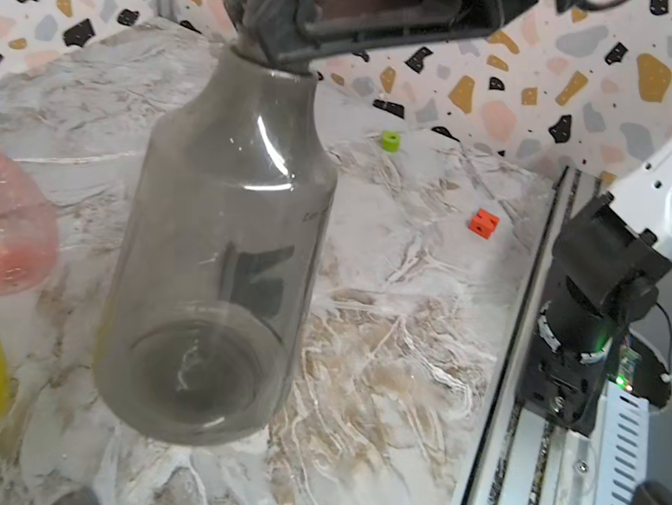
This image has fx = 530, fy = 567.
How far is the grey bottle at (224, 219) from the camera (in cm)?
18.7
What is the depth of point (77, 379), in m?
0.425
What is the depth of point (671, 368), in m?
0.547
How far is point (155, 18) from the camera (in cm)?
89.4
